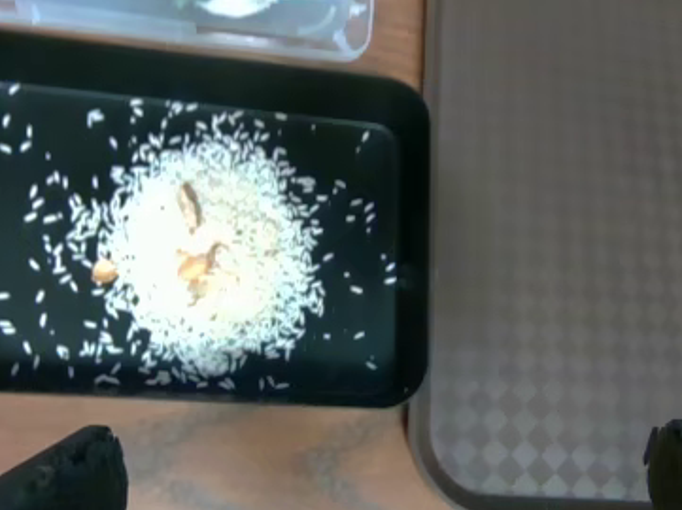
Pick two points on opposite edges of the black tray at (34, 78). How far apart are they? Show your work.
Real size: about 18.9 cm
Opposite edges: (125, 394), (141, 50)
Size in the image = sqrt((141 - 125)^2 + (394 - 50)^2) = 344 px
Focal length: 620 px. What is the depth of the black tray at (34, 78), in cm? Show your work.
Distance = focal length * real size / size in the image = 620 * 18.9 / 344 = 34.1 cm
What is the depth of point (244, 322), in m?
0.337
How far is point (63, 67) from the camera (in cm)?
34.7
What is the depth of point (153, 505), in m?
0.308
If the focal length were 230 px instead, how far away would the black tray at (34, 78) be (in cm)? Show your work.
Distance = focal length * real size / size in the image = 230 * 18.9 / 344 = 12.6 cm
